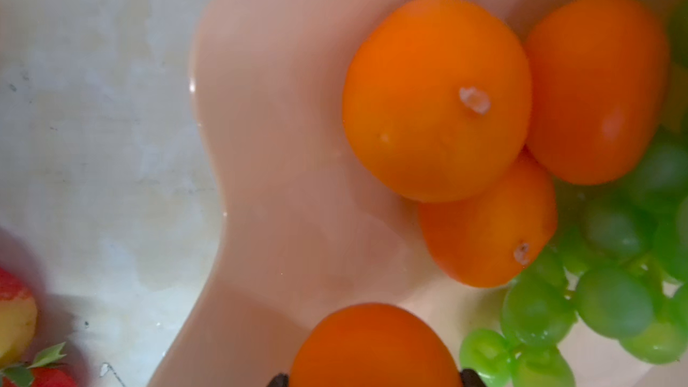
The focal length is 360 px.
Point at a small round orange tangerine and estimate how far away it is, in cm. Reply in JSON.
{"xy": [436, 99], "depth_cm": 7.8}
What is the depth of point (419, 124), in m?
0.080
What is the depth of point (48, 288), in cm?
16.4
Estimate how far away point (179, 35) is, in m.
0.144
